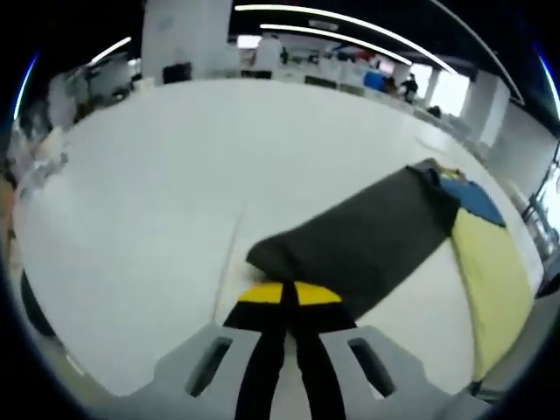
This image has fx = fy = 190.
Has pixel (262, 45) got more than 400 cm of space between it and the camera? No.
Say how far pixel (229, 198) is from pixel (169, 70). 250.8 cm.
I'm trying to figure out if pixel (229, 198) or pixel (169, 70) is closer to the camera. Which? Pixel (229, 198).
